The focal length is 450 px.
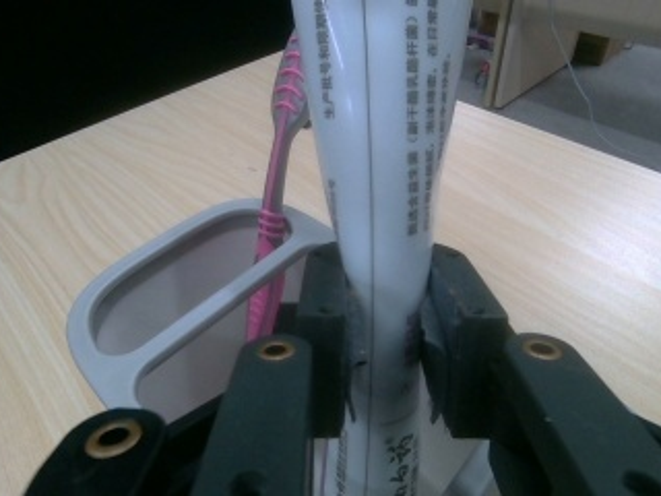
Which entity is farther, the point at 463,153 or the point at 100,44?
the point at 100,44

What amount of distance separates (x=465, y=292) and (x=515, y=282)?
208 millimetres

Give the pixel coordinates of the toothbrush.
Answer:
(277,174)

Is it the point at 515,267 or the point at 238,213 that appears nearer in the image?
the point at 238,213

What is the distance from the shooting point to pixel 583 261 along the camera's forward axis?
27.6 centimetres

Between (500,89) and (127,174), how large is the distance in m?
1.56

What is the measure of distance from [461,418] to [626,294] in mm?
233

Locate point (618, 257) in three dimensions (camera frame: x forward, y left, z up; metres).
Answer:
(0.276, -0.181, -0.006)

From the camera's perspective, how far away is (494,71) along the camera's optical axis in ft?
5.21

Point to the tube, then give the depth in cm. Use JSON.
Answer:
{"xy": [389, 156], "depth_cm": 7.1}

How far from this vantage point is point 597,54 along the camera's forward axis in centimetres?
186.1

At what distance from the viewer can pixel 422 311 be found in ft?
0.28

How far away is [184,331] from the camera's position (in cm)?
12.2

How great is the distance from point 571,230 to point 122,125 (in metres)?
0.41

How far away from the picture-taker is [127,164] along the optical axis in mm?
392

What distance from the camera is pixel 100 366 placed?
11.3 cm

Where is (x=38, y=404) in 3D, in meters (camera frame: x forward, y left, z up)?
(0.234, 0.151, -0.081)

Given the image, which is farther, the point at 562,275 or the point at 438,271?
the point at 562,275

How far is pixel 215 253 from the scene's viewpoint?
0.16 m
